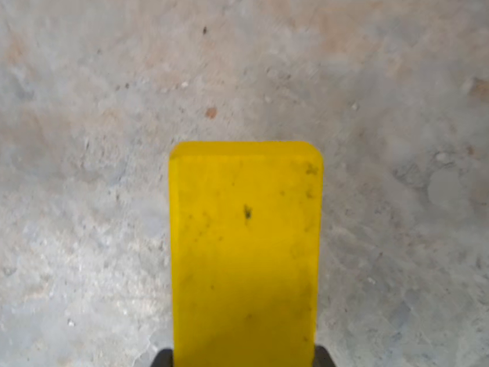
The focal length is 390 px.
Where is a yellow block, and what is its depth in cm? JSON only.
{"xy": [243, 190], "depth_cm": 7.5}
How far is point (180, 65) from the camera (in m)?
0.130
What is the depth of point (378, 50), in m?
0.127
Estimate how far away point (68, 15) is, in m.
0.131
